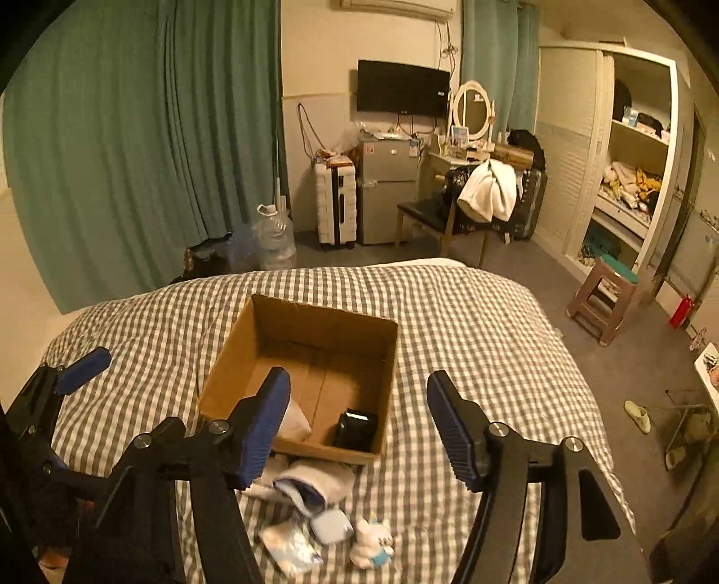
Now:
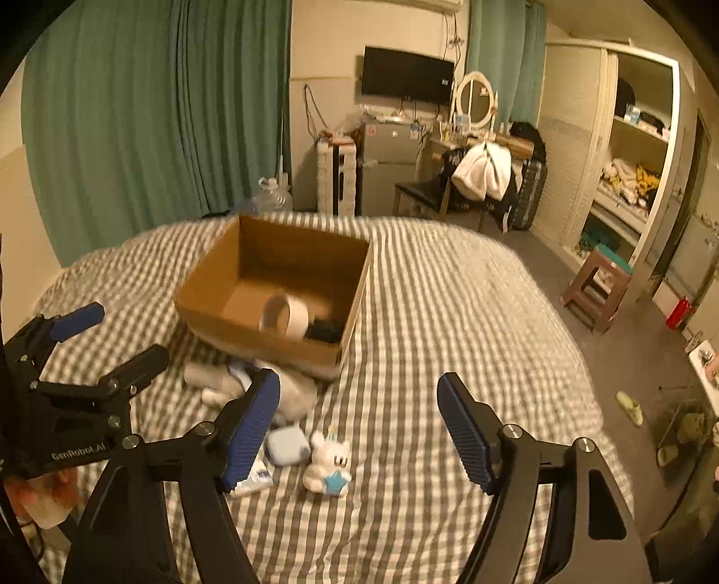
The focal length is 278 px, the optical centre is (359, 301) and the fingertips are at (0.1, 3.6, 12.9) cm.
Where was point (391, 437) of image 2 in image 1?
[425, 510]
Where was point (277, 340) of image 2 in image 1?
[315, 449]
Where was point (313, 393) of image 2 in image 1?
[351, 480]
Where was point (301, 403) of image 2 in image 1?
[342, 494]
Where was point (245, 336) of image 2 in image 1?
[282, 444]
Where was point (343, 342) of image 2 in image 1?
[377, 439]
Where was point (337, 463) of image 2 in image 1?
[381, 544]
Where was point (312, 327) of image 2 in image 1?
[344, 422]
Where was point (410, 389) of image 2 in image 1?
[440, 465]
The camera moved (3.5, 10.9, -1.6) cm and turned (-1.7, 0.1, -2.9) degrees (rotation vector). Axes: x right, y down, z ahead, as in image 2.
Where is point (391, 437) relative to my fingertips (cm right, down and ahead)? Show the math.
In image 1: (425, 510)
Lens distortion: too large to triangulate
Estimated depth ≈ 30.9 cm
Right of the camera ≈ 3.8 cm
Down from the camera ≈ 16.6 cm
From the fingertips = (right, down, depth) - fingertips = (3.8, 16.6, 30.9) - (0.1, 3.6, 12.9) = (3.7, 13.0, 18.0) cm
Between the fingers? no
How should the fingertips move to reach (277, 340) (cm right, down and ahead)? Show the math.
In image 1: (315, 449)
Lens distortion: too large to triangulate
Estimated depth ≈ 28.7 cm
Right of the camera ≈ -8.9 cm
Down from the camera ≈ 4.1 cm
From the fingertips = (right, down, depth) - fingertips = (-8.9, 4.1, 28.7) - (0.1, 3.6, 12.9) = (-9.0, 0.5, 15.8) cm
Between the fingers? no
